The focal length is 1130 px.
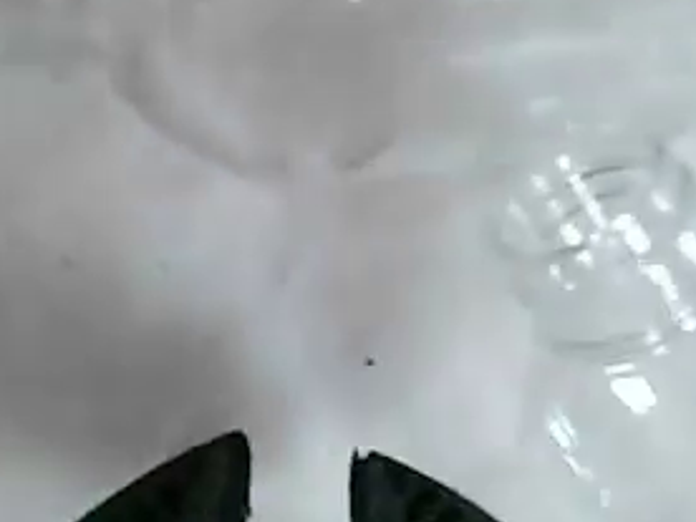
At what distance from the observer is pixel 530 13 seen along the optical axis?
0.142 m

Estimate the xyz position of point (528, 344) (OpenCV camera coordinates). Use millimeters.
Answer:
(25, 12, 158)

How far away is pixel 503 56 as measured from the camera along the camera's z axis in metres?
0.142

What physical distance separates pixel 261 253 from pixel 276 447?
0.027 meters

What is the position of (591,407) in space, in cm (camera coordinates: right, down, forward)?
(3.5, 2.1, 16.3)

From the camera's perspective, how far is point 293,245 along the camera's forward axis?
0.471 ft

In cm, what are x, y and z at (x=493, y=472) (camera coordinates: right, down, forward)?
(2.1, 3.1, 16.3)

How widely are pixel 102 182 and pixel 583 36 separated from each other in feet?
0.203

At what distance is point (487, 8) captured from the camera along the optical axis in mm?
140

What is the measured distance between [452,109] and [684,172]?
0.035 metres

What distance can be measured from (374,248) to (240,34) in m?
0.032

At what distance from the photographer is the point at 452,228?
0.150 metres

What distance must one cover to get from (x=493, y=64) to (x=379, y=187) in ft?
0.067

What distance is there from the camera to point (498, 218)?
0.494 ft

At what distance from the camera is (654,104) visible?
0.495ft

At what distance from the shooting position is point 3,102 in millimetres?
128

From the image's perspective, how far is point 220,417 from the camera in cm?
14.6
